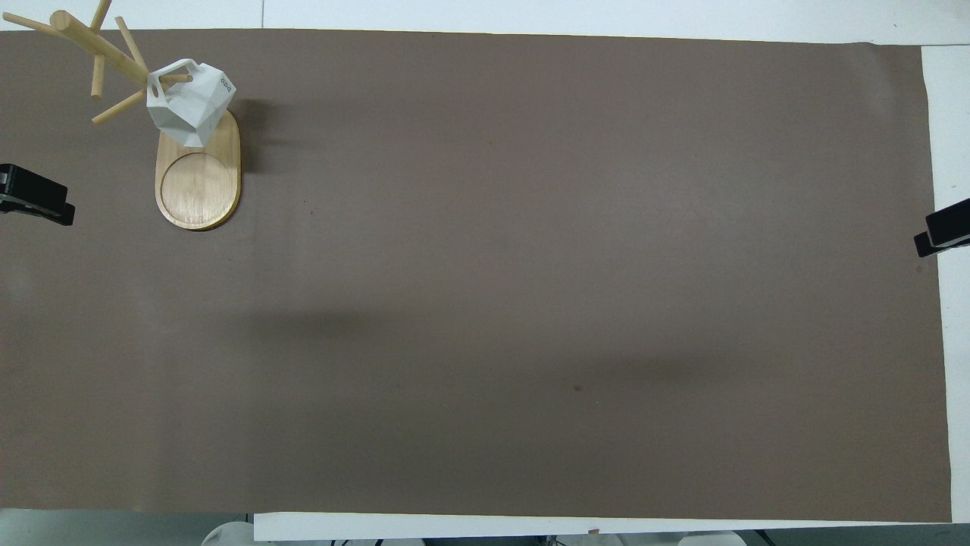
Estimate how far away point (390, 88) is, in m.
0.879
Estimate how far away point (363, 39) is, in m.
0.881
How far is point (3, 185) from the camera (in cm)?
42.8
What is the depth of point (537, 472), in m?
0.821
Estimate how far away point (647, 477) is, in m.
0.826
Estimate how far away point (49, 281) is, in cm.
84.8
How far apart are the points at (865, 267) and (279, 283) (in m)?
0.965
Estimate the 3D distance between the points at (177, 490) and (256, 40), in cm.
74.7
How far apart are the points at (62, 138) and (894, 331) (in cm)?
142.5
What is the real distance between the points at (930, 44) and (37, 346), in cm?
157.9
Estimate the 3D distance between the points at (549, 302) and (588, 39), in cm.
45.4
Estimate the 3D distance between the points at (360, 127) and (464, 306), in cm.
35.2
